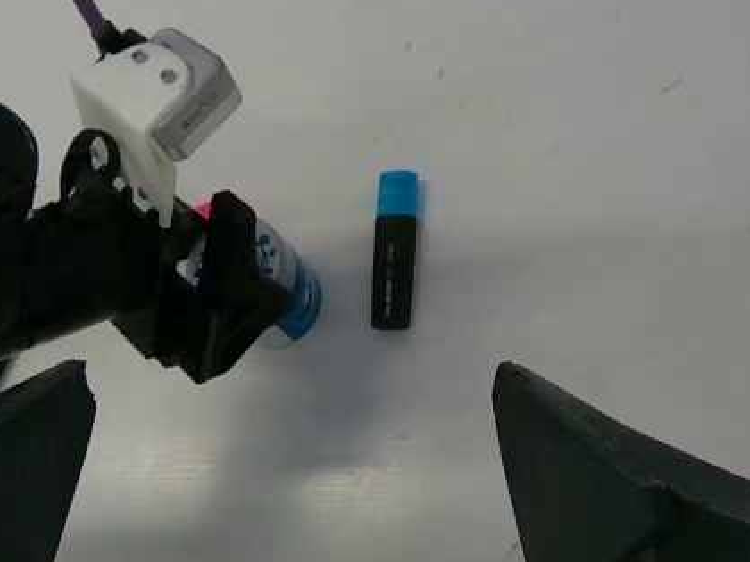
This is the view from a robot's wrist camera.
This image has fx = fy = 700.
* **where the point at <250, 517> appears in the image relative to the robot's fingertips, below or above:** below
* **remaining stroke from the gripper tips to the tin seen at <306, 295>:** 193 millimeters
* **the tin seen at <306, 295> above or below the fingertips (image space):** above
